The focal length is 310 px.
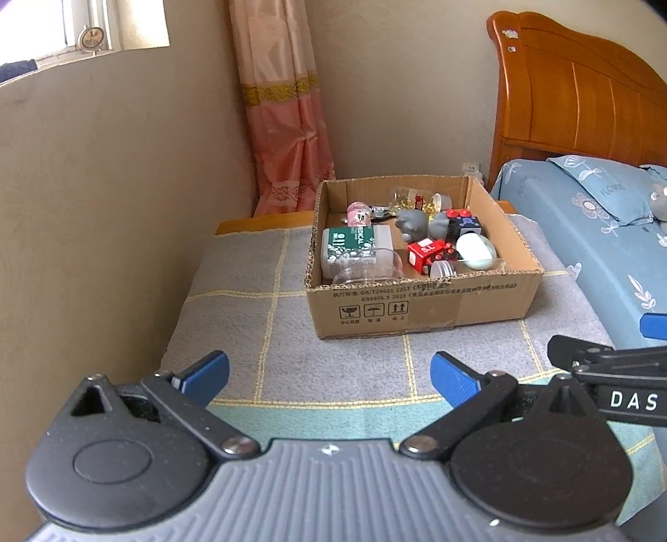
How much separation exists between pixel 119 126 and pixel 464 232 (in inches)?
19.76

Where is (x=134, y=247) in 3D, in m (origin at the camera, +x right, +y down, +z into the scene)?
(-0.273, -0.046, 0.370)

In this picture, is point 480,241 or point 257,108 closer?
point 480,241

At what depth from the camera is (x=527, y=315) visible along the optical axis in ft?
1.068

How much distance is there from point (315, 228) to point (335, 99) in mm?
920

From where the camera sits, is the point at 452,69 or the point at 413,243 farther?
the point at 452,69

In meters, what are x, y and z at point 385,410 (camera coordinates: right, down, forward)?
(0.052, 0.121, 0.269)

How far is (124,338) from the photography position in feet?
1.110

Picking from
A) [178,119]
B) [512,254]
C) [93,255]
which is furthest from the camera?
[178,119]

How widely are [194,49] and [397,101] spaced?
2.661 ft

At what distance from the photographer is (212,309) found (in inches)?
14.91

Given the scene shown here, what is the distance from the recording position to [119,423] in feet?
0.188

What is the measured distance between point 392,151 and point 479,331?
104.9 cm

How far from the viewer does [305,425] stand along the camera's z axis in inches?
10.45

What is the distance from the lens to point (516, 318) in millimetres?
316

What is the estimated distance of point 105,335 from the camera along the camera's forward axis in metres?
0.300

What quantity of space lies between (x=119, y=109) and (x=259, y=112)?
54.4 cm

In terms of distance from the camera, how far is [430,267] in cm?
36.0

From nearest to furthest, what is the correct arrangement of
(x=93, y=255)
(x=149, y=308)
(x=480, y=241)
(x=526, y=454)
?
1. (x=526, y=454)
2. (x=93, y=255)
3. (x=480, y=241)
4. (x=149, y=308)

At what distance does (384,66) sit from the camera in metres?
0.948

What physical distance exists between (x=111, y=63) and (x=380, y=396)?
52.8 cm

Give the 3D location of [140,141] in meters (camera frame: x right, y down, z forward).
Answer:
(-0.283, -0.208, 0.366)

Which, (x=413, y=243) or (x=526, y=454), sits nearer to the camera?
(x=526, y=454)
